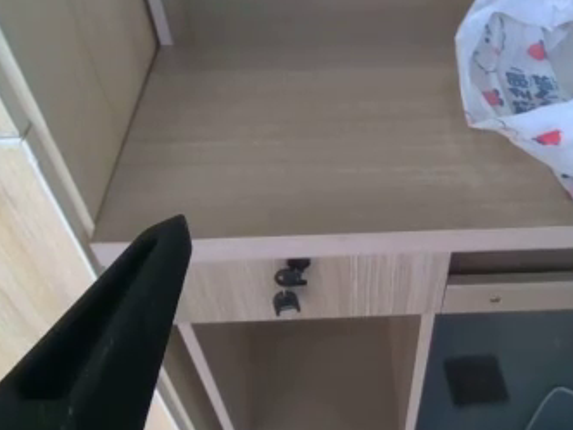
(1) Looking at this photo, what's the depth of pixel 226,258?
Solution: The camera sees pixel 226,258 at a depth of 19.0 inches.
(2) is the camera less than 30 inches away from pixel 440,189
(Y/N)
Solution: Y.
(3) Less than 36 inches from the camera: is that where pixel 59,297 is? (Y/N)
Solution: Y.
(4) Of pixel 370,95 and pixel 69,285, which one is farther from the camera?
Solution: In terms of distance to the camera, between pixel 69,285 and pixel 370,95 the larger belongs to pixel 370,95.
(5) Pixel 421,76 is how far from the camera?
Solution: Pixel 421,76 appears at a camera distance of 24.2 inches.
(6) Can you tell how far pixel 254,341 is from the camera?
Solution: Pixel 254,341 sits 37.4 inches from the camera.
